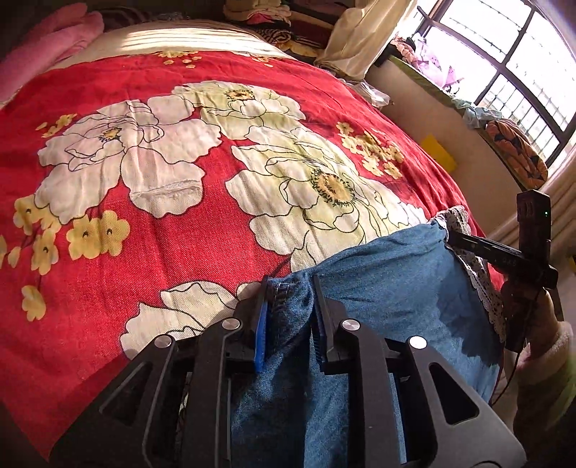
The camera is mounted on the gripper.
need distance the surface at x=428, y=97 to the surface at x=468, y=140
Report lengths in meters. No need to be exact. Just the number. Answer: 0.42
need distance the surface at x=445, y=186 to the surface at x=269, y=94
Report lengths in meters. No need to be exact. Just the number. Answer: 0.30
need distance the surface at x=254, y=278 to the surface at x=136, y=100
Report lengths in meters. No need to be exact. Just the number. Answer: 0.21
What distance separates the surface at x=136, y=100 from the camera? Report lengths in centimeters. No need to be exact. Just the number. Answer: 16
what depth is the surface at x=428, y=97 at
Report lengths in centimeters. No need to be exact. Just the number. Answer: 113
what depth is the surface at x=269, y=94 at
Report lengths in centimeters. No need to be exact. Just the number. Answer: 24
